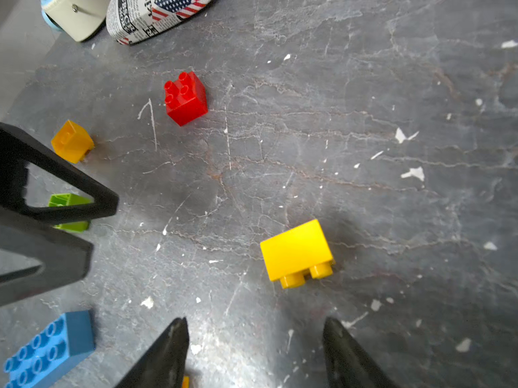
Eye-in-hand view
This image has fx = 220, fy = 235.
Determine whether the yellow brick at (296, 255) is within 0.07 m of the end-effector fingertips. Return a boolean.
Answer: True
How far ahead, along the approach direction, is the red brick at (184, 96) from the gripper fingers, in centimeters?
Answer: 14.3
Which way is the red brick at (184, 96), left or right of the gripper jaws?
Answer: left
